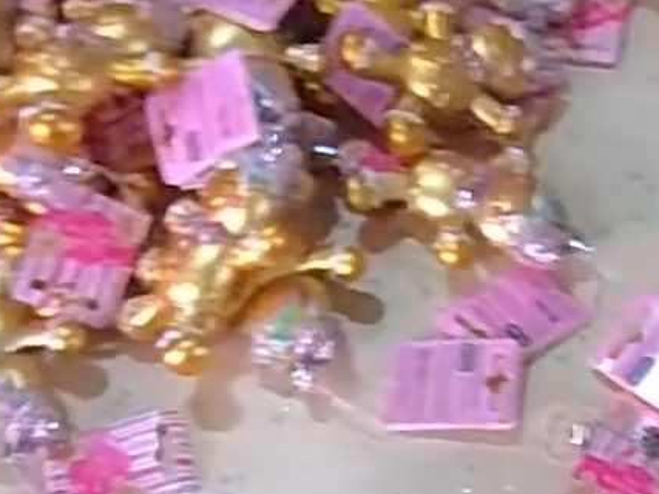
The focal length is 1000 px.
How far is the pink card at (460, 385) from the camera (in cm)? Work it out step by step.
Edges: (384, 385), (524, 385)
Real span ≈ 6.3 cm
Span in the image = 524 − 384 = 140 px
Distance from the camera = focal length × real span ÷ span in the image = 1000 × 6.3 ÷ 140 = 45.0 cm
